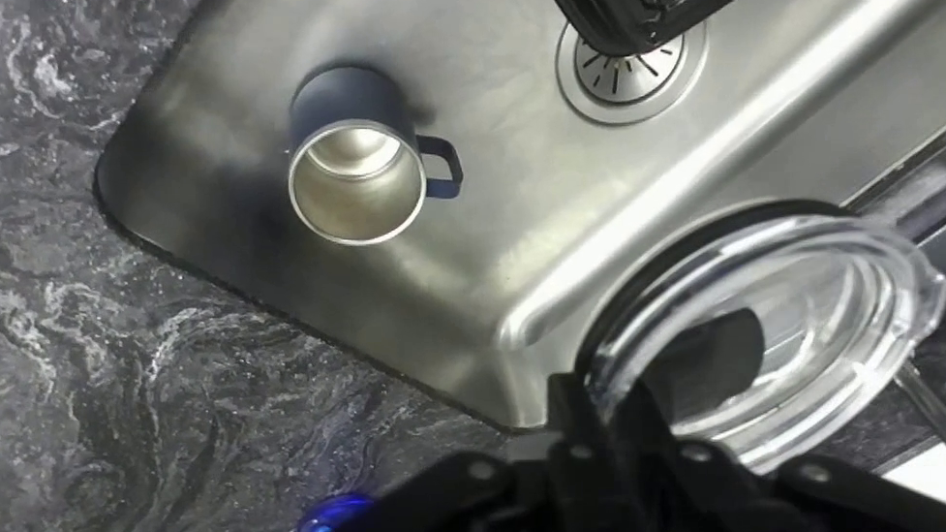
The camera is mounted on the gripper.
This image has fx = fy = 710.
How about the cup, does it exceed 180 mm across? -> no
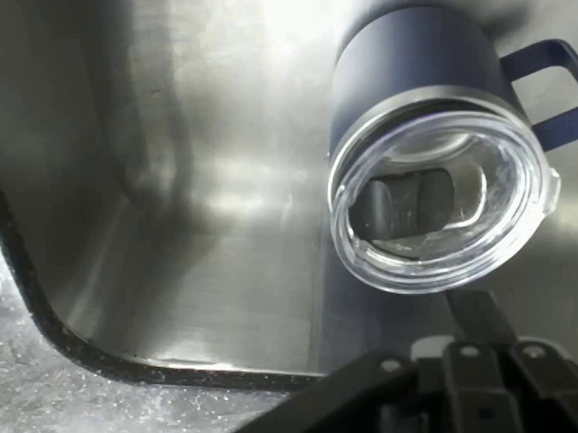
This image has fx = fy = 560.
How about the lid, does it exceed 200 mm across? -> no
